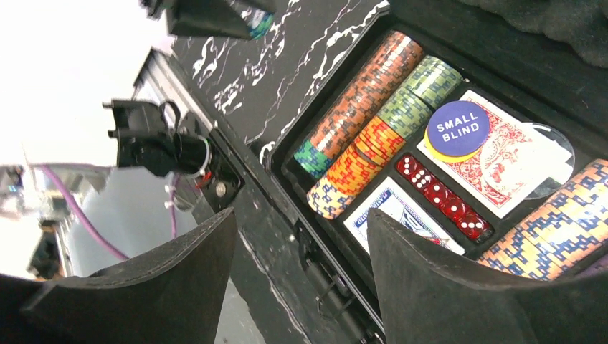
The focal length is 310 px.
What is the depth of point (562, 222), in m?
0.200
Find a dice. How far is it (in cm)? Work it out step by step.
Location: (441, 197)
Opposite edges: (428, 185), (445, 201)
Size in the image = √((445 − 428)² + (201 − 185)²) = 23 px
Actual size ≈ 1.9 cm
Distance = focal length × actual size / size in the image = 310 × 1.9 / 23 = 25.6 cm
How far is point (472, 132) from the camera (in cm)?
25.0
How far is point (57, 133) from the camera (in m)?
0.341
